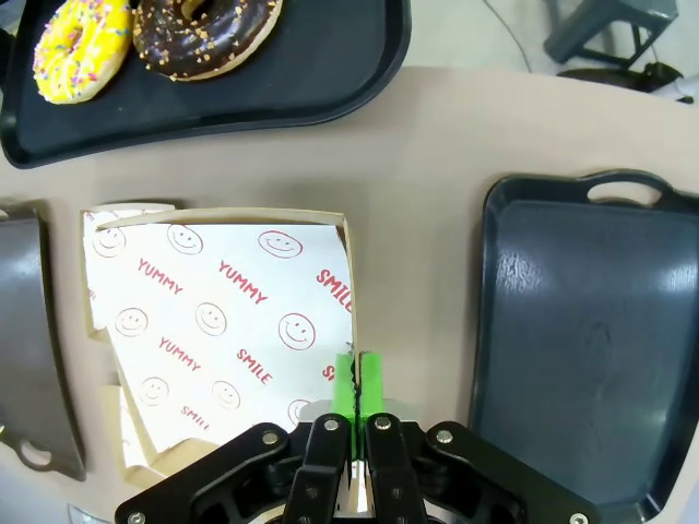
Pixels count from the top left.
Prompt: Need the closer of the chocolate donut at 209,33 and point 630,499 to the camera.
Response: the chocolate donut at 209,33

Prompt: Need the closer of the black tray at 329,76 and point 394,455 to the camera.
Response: point 394,455

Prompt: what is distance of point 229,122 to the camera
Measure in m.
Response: 0.346 metres

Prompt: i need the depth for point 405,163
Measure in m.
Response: 0.333 metres

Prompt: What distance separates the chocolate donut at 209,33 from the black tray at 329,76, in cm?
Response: 11.7 centimetres

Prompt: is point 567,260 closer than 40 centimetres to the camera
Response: yes

